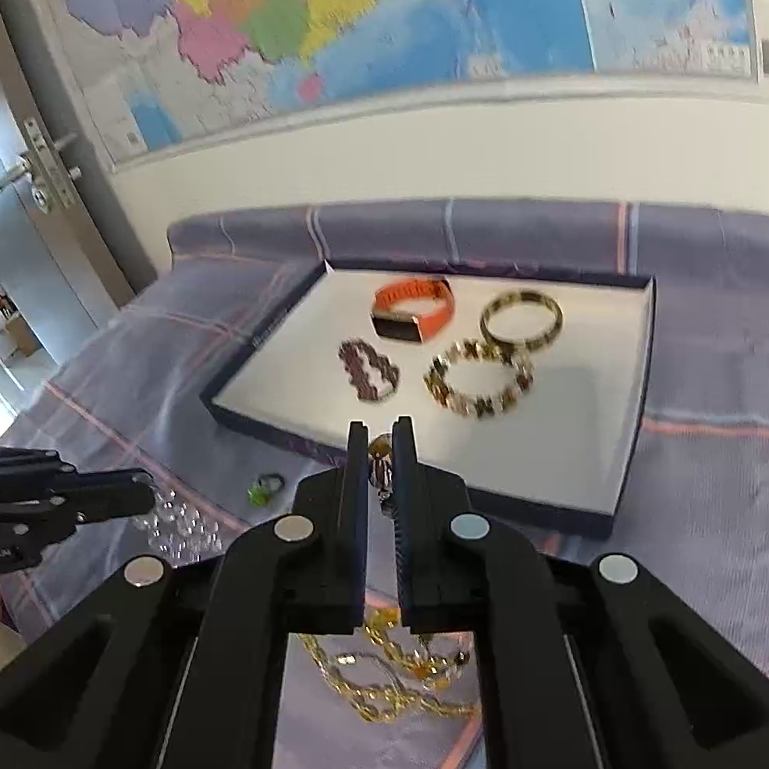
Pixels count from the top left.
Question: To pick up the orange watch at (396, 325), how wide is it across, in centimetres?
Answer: 6.3 cm

